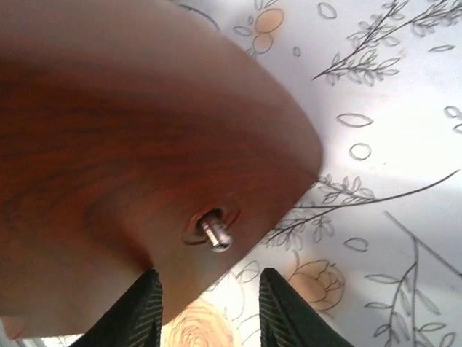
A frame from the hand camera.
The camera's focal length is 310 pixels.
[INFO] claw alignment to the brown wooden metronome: left by 2.1 cm, up by 5.0 cm
